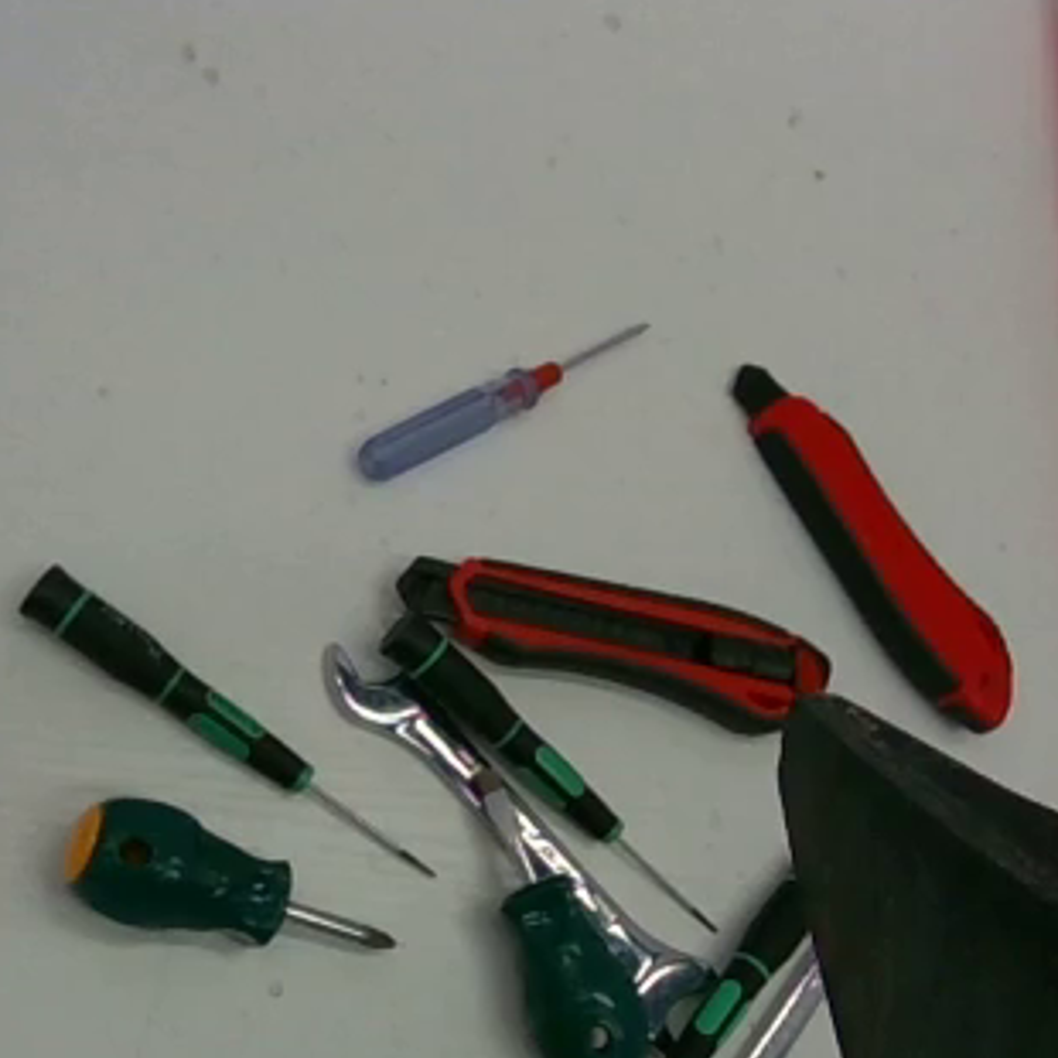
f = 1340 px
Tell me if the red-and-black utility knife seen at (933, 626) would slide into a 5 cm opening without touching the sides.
Yes
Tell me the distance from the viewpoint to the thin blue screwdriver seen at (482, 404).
45.5 cm
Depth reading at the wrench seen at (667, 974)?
42.0 cm
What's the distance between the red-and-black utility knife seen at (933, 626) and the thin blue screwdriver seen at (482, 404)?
18.4 cm
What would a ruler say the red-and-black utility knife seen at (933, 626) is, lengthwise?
15.8 cm
